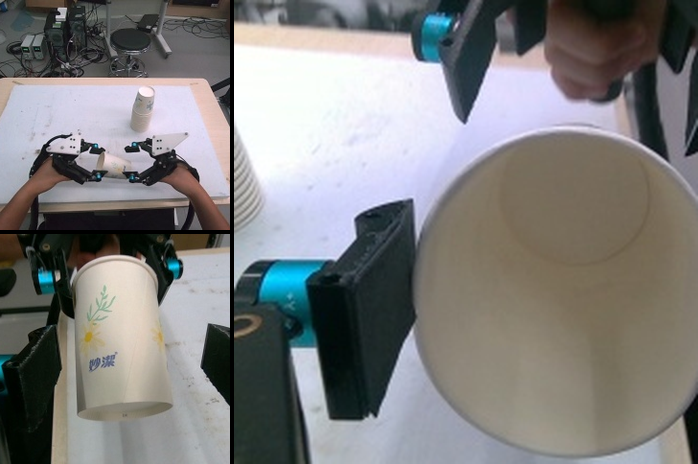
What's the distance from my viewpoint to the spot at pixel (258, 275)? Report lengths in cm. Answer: Around 8.9 cm.
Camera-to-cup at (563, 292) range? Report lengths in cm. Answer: Around 13.9 cm.
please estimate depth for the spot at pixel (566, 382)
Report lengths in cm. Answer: Around 11.2 cm.
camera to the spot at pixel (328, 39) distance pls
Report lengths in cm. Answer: Around 53.6 cm.
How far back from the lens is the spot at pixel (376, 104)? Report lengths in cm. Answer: Around 41.9 cm.
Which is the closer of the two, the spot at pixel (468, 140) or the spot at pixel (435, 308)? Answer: The spot at pixel (435, 308).
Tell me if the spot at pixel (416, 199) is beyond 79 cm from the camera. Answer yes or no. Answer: No.
